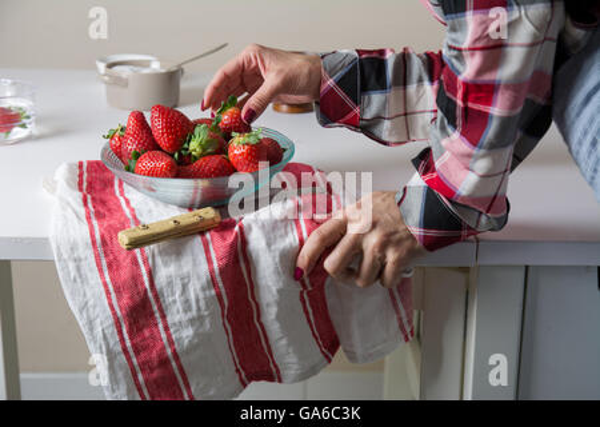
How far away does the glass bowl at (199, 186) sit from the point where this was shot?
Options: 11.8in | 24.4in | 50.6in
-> 50.6in
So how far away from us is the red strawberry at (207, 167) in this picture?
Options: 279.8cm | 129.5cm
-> 129.5cm
